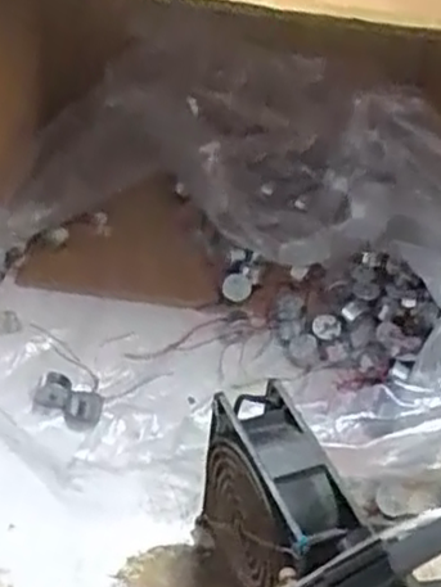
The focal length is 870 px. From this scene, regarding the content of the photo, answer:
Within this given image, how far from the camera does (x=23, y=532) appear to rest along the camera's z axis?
1.772ft

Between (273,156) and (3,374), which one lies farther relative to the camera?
(273,156)

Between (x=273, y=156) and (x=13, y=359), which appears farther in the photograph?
(x=273, y=156)

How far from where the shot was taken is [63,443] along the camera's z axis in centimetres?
60.1

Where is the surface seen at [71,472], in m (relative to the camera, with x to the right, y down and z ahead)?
(-0.100, 0.120, 0.576)

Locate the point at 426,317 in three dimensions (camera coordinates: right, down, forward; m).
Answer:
(0.164, 0.020, 0.693)

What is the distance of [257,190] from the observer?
84.7 centimetres

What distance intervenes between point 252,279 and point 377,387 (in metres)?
0.18

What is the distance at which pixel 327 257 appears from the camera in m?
0.70

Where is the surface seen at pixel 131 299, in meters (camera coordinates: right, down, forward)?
(-0.075, 0.006, 0.734)

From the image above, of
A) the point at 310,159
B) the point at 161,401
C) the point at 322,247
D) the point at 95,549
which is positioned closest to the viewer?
the point at 95,549

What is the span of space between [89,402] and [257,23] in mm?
359

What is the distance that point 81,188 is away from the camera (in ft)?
2.70

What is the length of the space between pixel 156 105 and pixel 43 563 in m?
0.47

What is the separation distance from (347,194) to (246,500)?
0.37m

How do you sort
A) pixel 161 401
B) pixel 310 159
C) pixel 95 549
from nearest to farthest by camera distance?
pixel 95 549, pixel 161 401, pixel 310 159

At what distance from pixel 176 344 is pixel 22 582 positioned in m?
0.23

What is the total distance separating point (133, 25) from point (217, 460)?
0.47m

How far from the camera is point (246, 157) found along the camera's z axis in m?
0.85

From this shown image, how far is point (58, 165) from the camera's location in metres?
0.81

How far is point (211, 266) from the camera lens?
75.9cm

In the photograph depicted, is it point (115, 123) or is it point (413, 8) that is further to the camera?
point (115, 123)

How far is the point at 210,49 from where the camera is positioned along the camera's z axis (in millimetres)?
803
